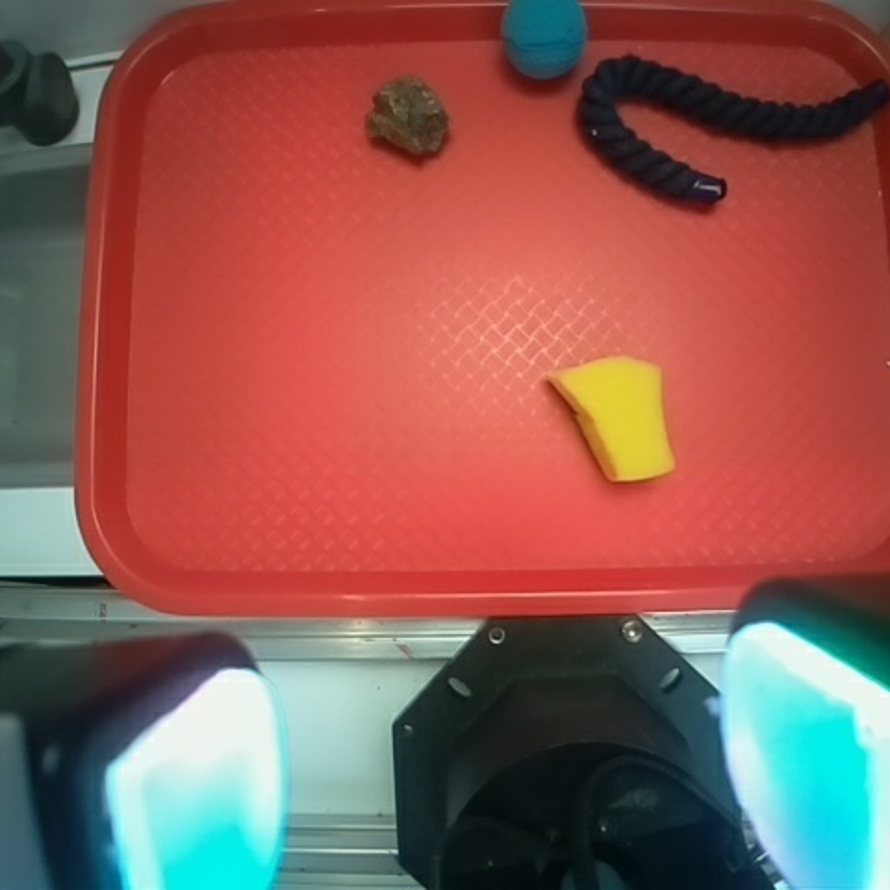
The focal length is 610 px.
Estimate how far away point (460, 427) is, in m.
0.286
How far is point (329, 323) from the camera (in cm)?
28.8
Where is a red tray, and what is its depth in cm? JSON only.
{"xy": [505, 584], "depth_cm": 27.5}
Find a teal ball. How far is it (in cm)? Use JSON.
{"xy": [544, 34], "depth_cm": 26.7}
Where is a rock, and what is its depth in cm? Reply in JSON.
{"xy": [406, 115], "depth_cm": 27.4}
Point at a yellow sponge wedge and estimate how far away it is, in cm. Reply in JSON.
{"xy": [618, 418], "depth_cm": 27.1}
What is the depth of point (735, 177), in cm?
29.5
